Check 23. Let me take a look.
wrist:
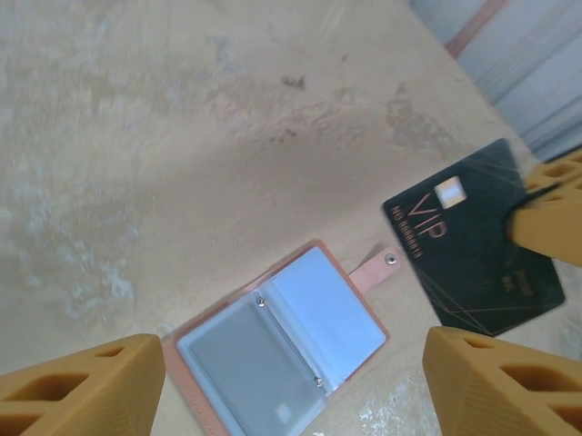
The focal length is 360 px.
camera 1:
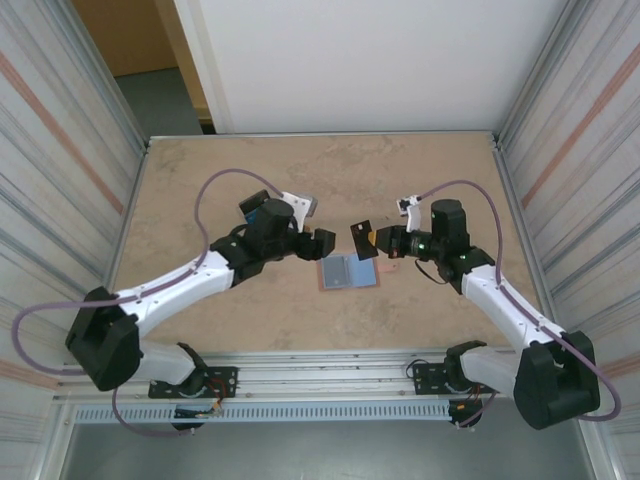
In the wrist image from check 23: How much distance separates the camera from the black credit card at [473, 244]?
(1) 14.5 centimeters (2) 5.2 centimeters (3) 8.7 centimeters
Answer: 1
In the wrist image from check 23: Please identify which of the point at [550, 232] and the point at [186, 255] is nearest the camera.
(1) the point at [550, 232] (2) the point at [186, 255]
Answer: 1
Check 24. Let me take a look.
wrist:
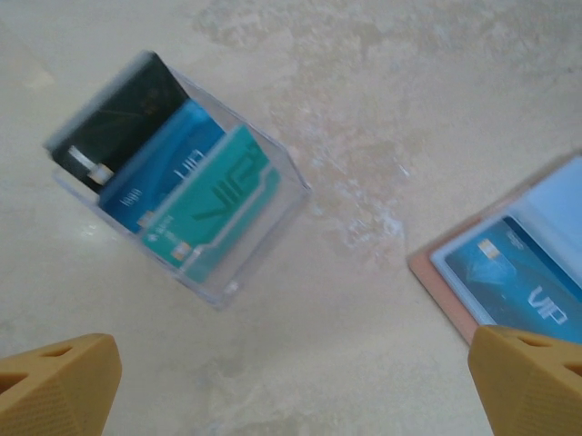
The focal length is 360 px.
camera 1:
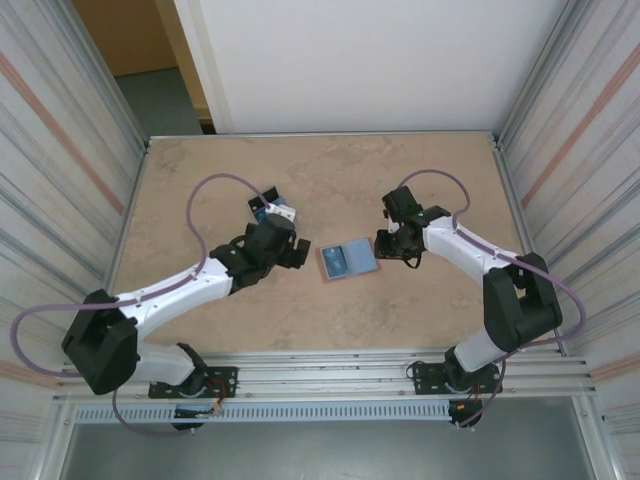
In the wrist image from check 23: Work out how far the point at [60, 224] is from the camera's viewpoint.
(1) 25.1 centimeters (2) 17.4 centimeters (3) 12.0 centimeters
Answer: 1
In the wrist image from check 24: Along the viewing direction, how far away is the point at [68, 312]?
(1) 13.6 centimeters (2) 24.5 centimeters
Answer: 2
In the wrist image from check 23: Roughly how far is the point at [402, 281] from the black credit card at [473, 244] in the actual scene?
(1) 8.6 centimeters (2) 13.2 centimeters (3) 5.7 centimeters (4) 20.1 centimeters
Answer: 4
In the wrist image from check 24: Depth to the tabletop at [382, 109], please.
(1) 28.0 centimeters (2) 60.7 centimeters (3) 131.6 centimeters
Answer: 1
